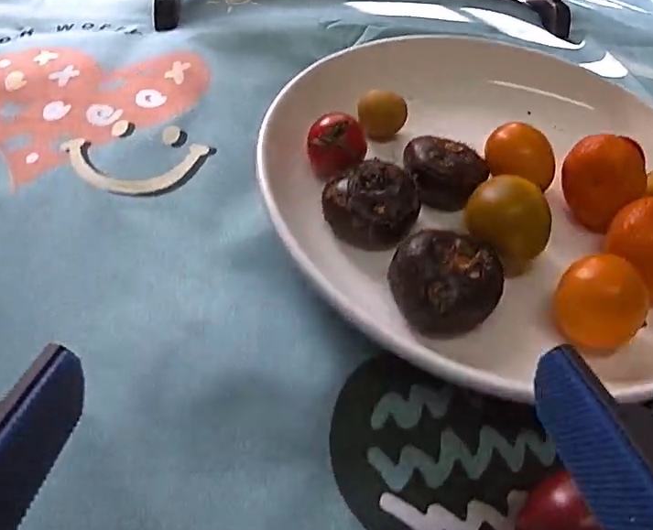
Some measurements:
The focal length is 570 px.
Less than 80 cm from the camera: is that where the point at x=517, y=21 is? yep
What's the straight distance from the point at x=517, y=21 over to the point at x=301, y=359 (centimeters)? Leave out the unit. 38
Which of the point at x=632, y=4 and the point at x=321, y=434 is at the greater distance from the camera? point at x=632, y=4
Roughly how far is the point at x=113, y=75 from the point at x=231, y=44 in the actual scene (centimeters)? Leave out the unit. 8
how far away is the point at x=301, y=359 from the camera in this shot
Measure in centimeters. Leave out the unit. 21
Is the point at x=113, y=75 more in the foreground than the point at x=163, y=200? nope
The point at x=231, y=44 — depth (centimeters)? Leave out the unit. 35
